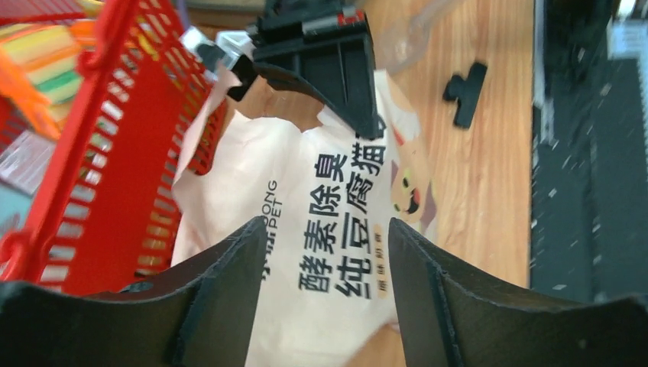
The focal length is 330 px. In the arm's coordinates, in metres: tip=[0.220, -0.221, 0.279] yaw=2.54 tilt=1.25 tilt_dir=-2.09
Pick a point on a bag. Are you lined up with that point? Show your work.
Bag: at (327, 183)
Where the gripper would land, going straight down: (358, 253)
Gap right in the picture ~ -0.020 m
Gap up in the picture ~ 0.050 m
Picture right, in the arm's axes = (cos(yaw), sin(yaw)) = (cos(2.54), sin(2.54)) = (-0.824, 0.566)
Picture up, in the arm's axes = (-sin(yaw), cos(yaw)) = (-0.566, -0.824)
Move = gap right * picture right + gap up * picture up = -0.020 * (-0.824, 0.566) + 0.050 * (-0.566, -0.824) = (-0.012, -0.053) m
Target = tip + move = (0.220, -0.221) + (-0.012, -0.053) = (0.208, -0.274) m
Distance to move = sqrt((-0.012)**2 + (-0.053)**2) = 0.054 m
Lined up (within 0.02 m)? 0.054 >= 0.02, so no
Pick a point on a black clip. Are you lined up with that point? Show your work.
Black clip: at (462, 91)
Where the gripper would land, going straight down: (358, 253)
Gap right in the picture ~ 0.118 m
Gap up in the picture ~ 0.233 m
Picture right, in the arm's axes = (cos(yaw), sin(yaw)) = (cos(2.54), sin(2.54)) = (-0.824, 0.566)
Picture up, in the arm's axes = (-sin(yaw), cos(yaw)) = (-0.566, -0.824)
Move = gap right * picture right + gap up * picture up = 0.118 * (-0.824, 0.566) + 0.233 * (-0.566, -0.824) = (-0.229, -0.125) m
Target = tip + move = (0.220, -0.221) + (-0.229, -0.125) = (-0.009, -0.346) m
Distance to move = sqrt((-0.229)**2 + (-0.125)**2) = 0.261 m
Lined up (within 0.02 m)? 0.261 >= 0.02, so no
